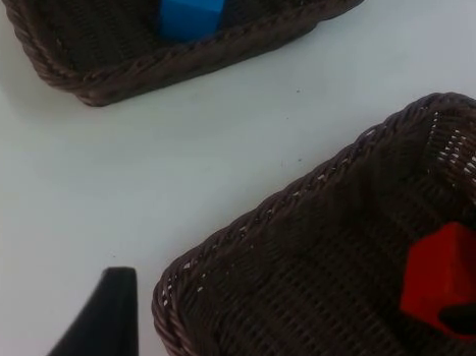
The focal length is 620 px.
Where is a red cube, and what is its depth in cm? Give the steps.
Location: (437, 278)
Edge pixels: (437, 231), (437, 329)
Apparent span = 329 - 231 = 98 px
Real span ≈ 6.3 cm
Depth = focal length × real span / apparent span = 620 × 6.3 / 98 = 39.9 cm
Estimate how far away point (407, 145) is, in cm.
46.6
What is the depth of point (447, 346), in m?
0.42
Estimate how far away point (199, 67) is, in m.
0.52
